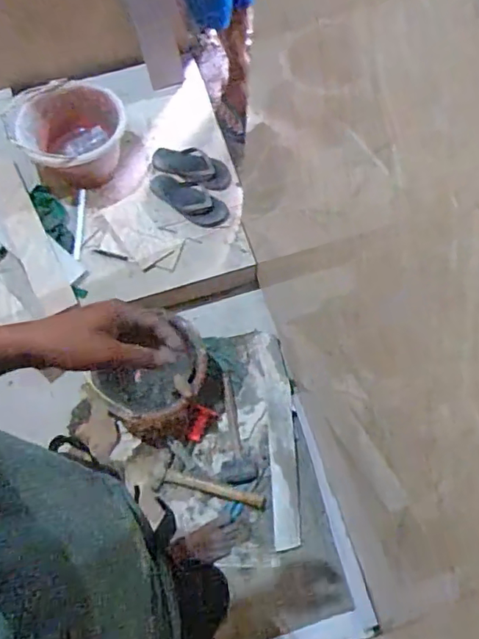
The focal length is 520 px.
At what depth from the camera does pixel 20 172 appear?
156.3 cm

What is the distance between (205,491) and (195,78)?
1286 mm

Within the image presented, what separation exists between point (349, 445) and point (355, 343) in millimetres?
288

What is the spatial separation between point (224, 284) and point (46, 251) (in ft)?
1.717

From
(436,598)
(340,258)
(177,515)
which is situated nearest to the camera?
(436,598)

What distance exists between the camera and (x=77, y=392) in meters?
1.465

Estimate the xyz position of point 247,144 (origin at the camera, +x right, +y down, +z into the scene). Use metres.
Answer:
(0.027, -0.552, 1.630)

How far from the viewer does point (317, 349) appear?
151.5cm

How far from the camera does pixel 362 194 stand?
1.475 metres

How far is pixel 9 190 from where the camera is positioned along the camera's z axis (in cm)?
157.0

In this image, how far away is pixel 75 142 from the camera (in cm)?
152.9

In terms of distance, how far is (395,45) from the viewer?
1300 millimetres

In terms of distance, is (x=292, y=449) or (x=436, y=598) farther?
(x=292, y=449)

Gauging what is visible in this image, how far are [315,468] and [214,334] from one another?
487mm

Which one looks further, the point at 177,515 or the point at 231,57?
the point at 231,57

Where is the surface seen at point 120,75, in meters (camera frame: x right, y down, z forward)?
(-0.387, -0.798, 1.691)

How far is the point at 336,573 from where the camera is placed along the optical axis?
1295mm

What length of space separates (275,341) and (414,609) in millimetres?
732

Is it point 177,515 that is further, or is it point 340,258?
point 340,258

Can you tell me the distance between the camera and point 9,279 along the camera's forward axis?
1496mm

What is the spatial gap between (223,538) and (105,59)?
4.941 feet

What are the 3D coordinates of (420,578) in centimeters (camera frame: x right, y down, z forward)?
(43.4, 62.0, 123.9)

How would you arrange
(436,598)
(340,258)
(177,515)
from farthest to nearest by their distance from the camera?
(340,258), (177,515), (436,598)
